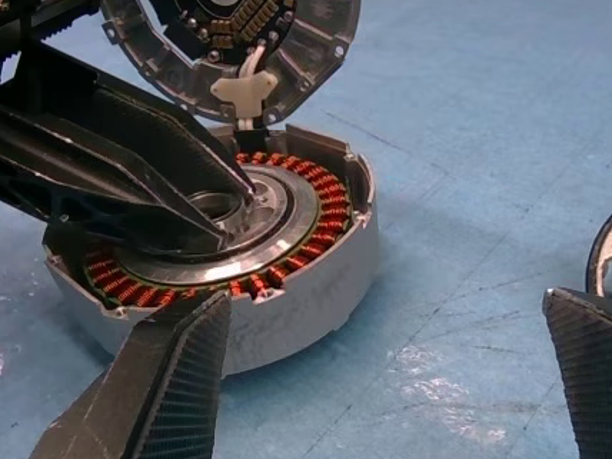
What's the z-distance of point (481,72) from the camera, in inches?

Around 11.4in

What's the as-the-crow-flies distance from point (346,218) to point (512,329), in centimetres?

Around 5.6cm

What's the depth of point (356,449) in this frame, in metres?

Around 0.134m

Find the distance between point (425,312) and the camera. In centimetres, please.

Around 16.5cm

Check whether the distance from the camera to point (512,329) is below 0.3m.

Yes

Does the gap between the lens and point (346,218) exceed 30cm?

No

